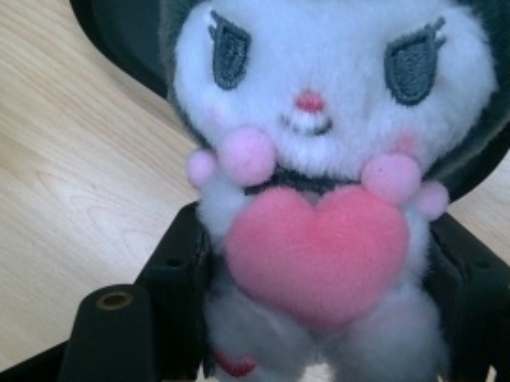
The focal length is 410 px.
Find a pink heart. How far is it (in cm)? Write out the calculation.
Pixel: (317, 258)
Edges: (244, 211), (390, 284)
Size in pixels = √((390 − 244)² + (284 − 211)²) = 163 px
Actual size ≈ 3.0 cm
Depth = focal length × actual size ÷ size in pixels = 410 × 3.0 ÷ 163 = 7.5 cm
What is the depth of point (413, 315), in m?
0.076
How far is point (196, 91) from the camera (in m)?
0.081
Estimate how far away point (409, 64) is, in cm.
7.1
